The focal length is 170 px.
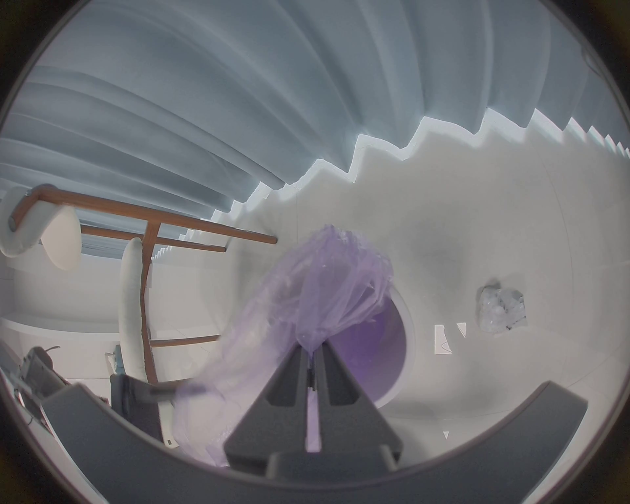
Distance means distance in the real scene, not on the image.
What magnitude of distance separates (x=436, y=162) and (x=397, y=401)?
2.098ft

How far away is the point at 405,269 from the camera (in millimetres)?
380

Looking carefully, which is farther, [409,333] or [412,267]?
[412,267]

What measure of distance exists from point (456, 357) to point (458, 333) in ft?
0.195

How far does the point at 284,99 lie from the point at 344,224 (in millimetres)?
341

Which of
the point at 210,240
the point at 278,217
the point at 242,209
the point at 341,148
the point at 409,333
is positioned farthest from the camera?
the point at 210,240

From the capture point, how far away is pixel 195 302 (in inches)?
35.55

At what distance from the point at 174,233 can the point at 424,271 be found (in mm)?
1425

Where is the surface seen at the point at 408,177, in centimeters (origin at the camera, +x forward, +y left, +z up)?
(39.9, -25.4, 20.5)

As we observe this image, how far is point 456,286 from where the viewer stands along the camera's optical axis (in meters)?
0.311

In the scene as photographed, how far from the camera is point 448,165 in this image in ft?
1.125

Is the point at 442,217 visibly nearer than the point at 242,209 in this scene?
Yes

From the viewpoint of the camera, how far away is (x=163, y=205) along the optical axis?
62.0 cm

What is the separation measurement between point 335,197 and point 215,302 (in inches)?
29.78

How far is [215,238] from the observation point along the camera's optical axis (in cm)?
85.0

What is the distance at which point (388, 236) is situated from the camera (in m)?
0.412

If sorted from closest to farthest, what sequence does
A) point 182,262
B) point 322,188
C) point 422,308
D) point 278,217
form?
point 422,308
point 322,188
point 278,217
point 182,262

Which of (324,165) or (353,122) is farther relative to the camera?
(324,165)

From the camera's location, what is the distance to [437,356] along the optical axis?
0.304 metres

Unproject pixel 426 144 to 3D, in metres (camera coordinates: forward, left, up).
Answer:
(0.377, -0.319, 0.312)

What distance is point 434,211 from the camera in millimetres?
357

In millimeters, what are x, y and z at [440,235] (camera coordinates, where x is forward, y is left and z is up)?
(345, -300, 42)

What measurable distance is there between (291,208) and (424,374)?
63.9 centimetres
